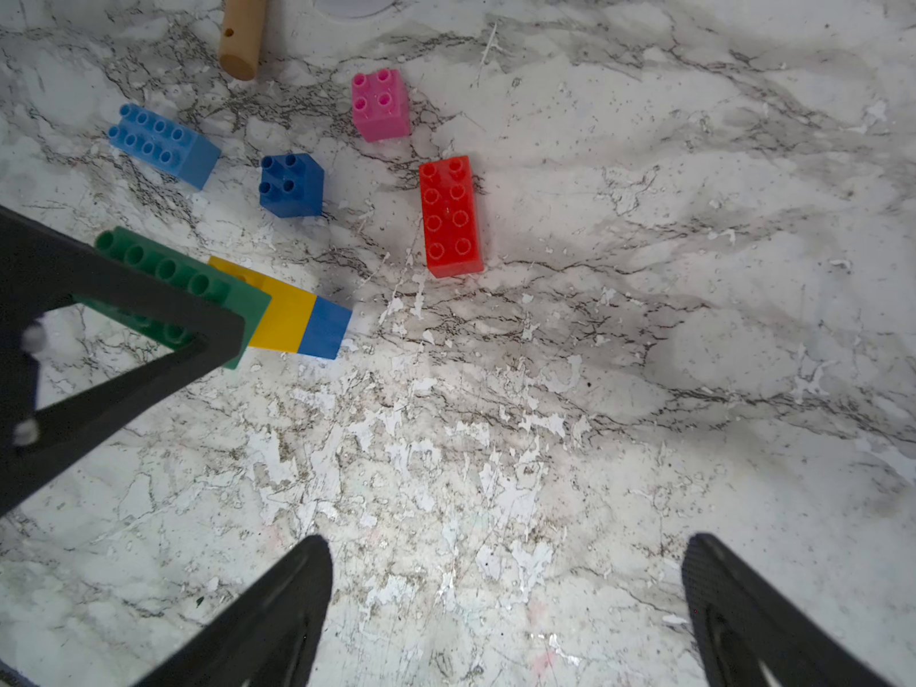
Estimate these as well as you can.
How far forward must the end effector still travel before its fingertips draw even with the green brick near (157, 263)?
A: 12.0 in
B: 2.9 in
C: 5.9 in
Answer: B
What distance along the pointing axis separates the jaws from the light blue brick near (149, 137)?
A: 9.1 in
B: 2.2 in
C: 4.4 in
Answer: A
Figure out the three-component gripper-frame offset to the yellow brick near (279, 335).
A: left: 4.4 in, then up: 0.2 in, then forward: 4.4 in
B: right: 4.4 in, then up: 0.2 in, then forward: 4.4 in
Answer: A
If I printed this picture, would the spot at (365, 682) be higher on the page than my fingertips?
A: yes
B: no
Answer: B
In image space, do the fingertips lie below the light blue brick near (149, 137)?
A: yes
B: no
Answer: A
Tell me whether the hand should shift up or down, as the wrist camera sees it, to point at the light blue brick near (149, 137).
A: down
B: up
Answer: B
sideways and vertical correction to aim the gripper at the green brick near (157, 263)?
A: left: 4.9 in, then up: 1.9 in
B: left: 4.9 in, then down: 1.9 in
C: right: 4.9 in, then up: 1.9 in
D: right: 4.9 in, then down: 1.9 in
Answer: A
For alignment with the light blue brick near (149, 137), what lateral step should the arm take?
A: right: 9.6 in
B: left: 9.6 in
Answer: B
